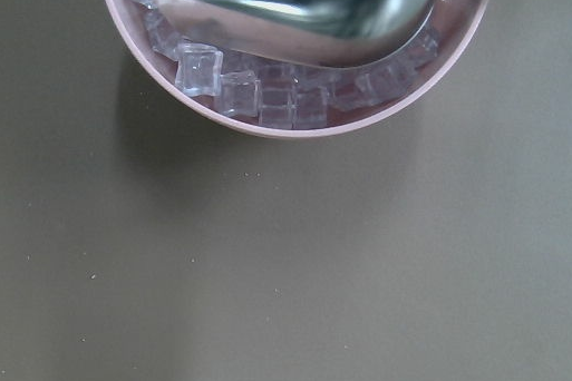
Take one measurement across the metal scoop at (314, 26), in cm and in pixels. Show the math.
Actual span ≈ 12.8 cm
Edge pixels: (174, 26), (420, 26)
Apparent span = 420 − 174 = 246 px
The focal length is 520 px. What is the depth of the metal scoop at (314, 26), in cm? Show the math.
Depth = focal length × actual span / apparent span = 520 × 12.8 / 246 = 27.1 cm
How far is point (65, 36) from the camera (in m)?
0.35
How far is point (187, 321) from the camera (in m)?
0.35
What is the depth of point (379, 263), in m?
0.35
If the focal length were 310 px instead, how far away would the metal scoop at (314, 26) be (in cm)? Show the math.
Depth = focal length × actual span / apparent span = 310 × 12.8 / 246 = 16.1 cm
